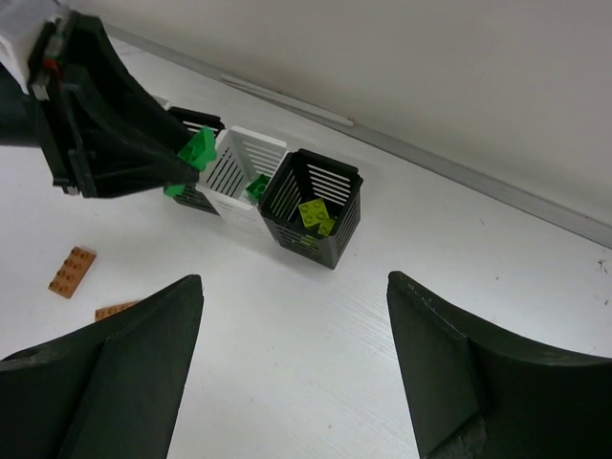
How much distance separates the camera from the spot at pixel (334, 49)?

Somewhere near 450mm.

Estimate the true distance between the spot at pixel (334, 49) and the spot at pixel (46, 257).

Somewhere around 470mm.

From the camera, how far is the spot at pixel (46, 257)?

Looks like 512mm.

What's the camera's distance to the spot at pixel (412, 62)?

Looks like 403mm.

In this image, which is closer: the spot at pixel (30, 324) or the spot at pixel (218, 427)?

The spot at pixel (218, 427), by the look of it.

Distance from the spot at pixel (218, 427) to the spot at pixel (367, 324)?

It's about 196mm.

